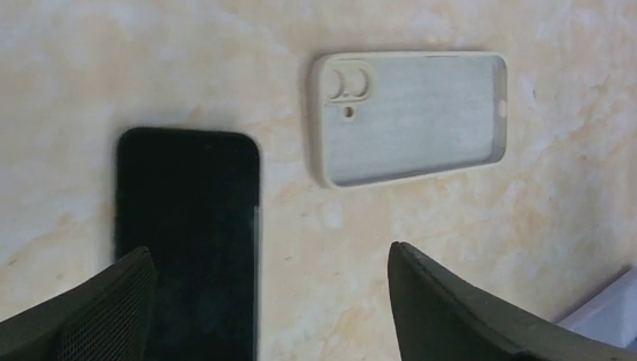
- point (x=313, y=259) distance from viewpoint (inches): 11
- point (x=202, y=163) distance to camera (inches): 9
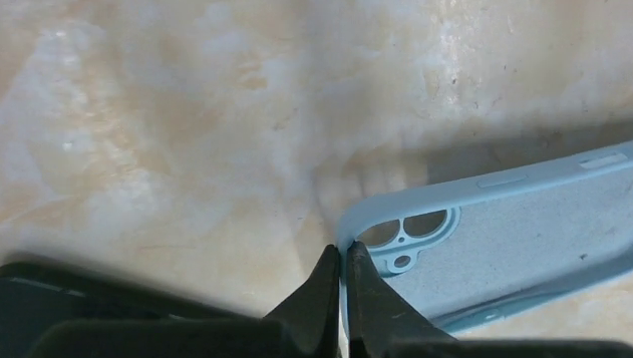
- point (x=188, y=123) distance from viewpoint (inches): 6
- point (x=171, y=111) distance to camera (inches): 6
